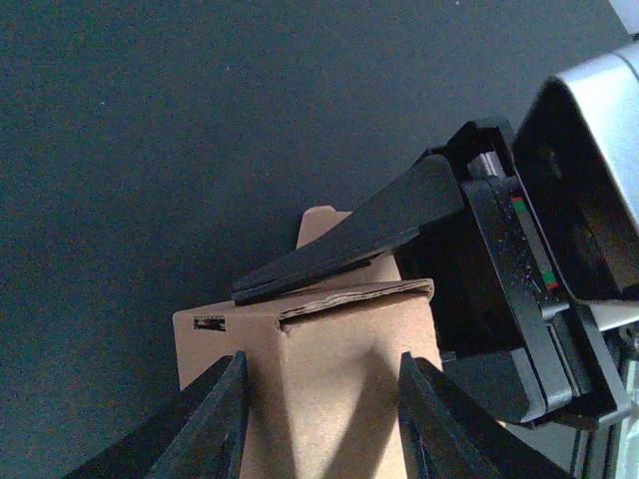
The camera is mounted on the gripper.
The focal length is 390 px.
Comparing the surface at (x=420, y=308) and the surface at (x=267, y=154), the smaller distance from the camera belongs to the surface at (x=420, y=308).
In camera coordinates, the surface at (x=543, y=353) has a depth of 11 centimeters.
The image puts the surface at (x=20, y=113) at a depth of 14 centimeters.
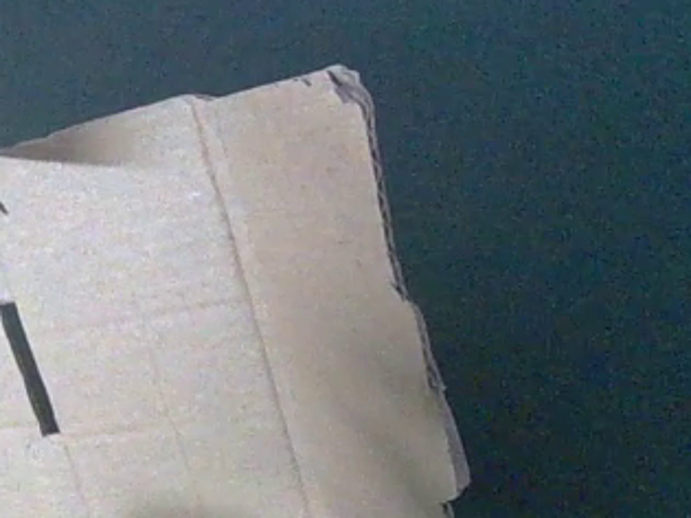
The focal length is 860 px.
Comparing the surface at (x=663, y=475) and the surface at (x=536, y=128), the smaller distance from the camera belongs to the surface at (x=663, y=475).
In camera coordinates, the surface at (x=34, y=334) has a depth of 17 centimeters.
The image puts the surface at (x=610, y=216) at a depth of 16 centimeters.
